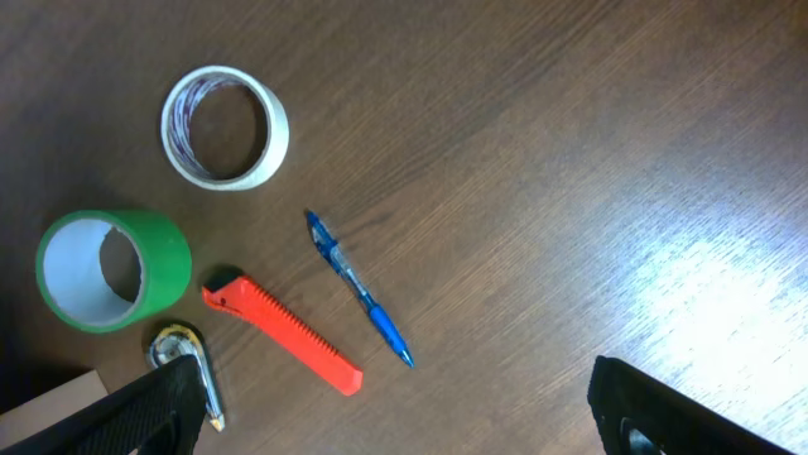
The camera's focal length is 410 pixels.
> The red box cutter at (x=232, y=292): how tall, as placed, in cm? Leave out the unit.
1.7
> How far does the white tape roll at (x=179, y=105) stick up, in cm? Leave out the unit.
2.5
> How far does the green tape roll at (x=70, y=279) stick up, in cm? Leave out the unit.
5.1
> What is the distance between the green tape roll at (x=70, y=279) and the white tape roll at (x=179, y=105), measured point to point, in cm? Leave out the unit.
15.9
